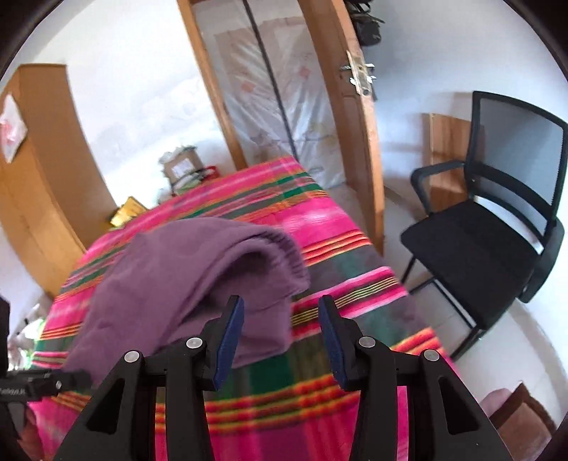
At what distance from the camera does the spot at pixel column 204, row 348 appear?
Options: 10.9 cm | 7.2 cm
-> 7.2 cm
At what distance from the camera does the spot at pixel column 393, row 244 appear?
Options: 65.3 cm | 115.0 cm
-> 115.0 cm
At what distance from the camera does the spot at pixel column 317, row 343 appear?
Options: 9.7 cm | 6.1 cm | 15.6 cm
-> 15.6 cm
